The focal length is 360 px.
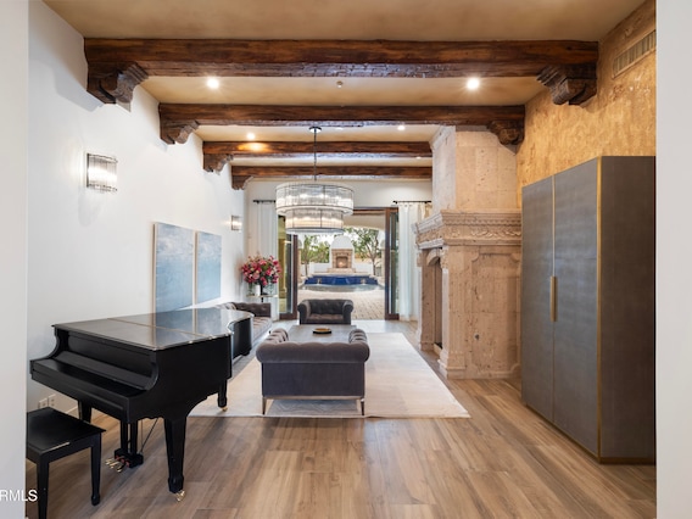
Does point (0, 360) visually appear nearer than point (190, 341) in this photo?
Yes

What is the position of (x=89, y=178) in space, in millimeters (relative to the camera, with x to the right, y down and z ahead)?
(-2362, -744, 3263)

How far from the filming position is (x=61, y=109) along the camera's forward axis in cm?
303

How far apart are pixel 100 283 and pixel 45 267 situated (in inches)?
24.6

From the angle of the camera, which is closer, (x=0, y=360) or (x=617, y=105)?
(x=0, y=360)

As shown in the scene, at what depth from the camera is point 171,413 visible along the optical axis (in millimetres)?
2213

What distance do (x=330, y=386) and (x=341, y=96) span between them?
11.2 ft

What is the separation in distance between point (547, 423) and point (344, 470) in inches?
80.6

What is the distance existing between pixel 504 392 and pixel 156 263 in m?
4.47

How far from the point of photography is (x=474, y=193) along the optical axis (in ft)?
16.2

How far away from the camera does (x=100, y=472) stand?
2372mm

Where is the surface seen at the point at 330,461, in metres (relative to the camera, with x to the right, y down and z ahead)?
(-0.12, 1.53, 2.71)

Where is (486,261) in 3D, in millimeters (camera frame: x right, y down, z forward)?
(1841, 26, 4726)

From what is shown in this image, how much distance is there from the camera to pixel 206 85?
423cm

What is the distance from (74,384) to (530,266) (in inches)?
155

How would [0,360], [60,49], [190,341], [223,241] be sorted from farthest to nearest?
[223,241]
[60,49]
[190,341]
[0,360]

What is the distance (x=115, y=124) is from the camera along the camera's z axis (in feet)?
12.3

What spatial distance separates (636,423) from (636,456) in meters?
0.24

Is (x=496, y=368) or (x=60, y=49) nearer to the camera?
(x=60, y=49)

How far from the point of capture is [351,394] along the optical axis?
3.47 metres

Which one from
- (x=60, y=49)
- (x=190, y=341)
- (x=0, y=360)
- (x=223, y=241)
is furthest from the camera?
(x=223, y=241)

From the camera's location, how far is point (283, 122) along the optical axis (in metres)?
4.82

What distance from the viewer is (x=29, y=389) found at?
277 cm
